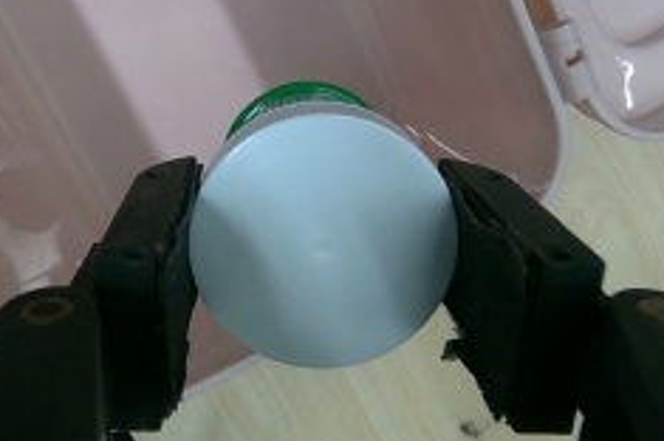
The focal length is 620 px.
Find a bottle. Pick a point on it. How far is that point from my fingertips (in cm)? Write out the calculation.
Where the fingertips would meet: at (310, 201), depth ≈ 11.2 cm
Bottle: at (320, 238), depth ≈ 8.3 cm
Ahead = object depth − fingertip depth = 8.3 − 11.2 = -2.9 cm
Right of the fingertips ≈ -0.1 cm
Down from the fingertips ≈ 0.3 cm
Total distance = √(ahead² + right² + down²) = √((-2.9)² + (-0.1)² + 0.3²) = 2.9 cm
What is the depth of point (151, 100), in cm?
26.8
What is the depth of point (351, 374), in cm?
30.4
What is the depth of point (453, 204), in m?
0.086
